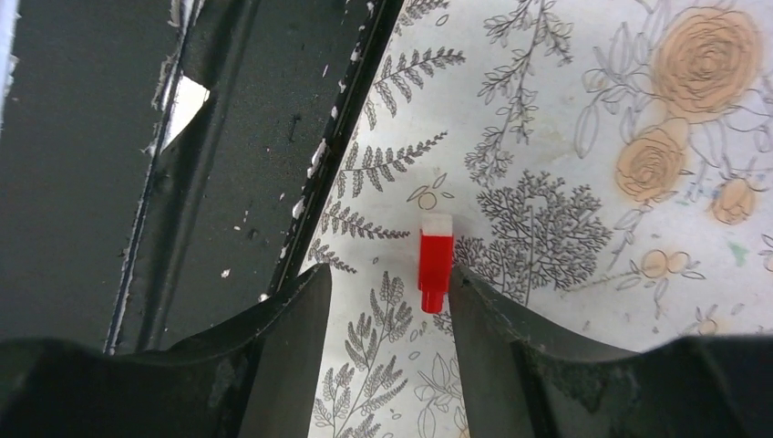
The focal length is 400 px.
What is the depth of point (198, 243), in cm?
16.6
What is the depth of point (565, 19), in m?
0.144
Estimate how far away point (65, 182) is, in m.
0.157
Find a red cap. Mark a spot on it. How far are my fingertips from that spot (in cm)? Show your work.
Where the fingertips would meet: pixel (388, 272), depth ≈ 14.9 cm
Red cap: pixel (436, 242), depth ≈ 15.3 cm
Ahead = object depth − fingertip depth = 15.3 − 14.9 = 0.4 cm
Right of the fingertips ≈ 1.9 cm
Down from the fingertips ≈ -1.1 cm
Distance = √(ahead² + right² + down²) = √(0.4² + 1.9² + (-1.1)²) = 2.2 cm
